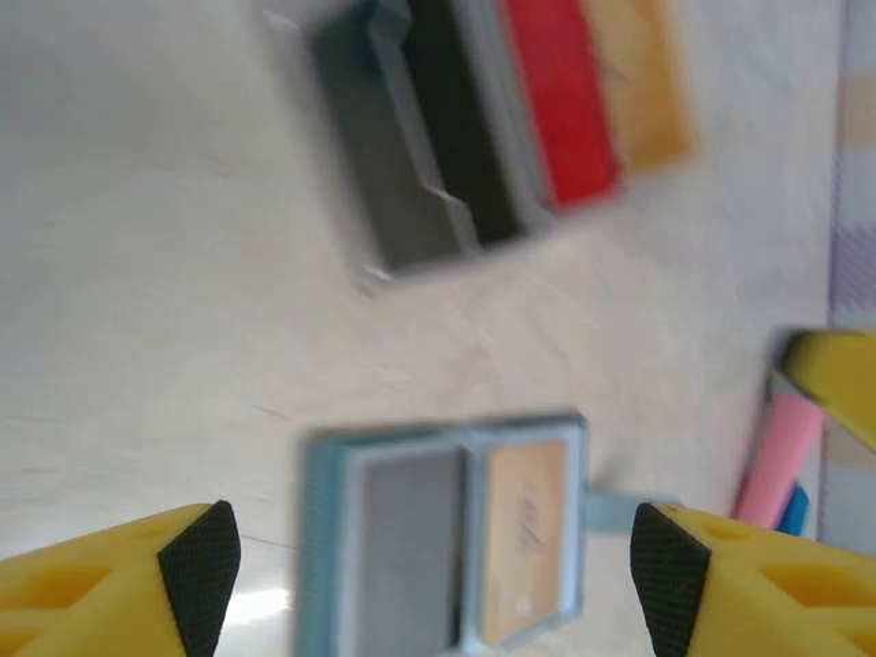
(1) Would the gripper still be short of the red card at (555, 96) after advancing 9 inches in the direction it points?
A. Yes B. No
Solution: B.
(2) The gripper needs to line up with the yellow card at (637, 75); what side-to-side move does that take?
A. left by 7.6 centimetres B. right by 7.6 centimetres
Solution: B.
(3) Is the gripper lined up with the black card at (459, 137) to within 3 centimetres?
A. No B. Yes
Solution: A.
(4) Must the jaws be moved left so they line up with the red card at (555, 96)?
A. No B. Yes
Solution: A.
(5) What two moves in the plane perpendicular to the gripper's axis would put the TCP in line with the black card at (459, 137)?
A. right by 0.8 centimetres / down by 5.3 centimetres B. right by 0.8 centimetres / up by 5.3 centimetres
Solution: B.
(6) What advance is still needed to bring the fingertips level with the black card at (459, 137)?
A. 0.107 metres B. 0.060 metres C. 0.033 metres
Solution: A.
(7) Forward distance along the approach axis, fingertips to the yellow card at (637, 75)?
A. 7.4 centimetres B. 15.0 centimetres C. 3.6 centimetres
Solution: B.
